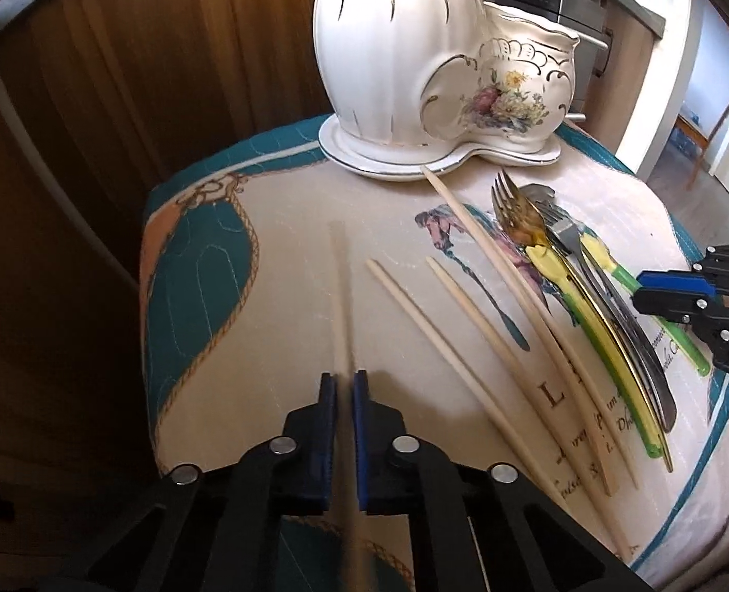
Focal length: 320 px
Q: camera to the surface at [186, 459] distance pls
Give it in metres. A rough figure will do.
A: Approximately 0.11 m.
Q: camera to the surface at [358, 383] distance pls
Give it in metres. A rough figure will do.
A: Approximately 0.11 m.
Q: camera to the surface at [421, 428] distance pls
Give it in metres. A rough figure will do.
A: Approximately 0.12 m.
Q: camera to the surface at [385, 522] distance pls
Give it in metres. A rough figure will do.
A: Approximately 0.10 m.
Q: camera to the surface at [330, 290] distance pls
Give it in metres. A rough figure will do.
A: Approximately 0.15 m.
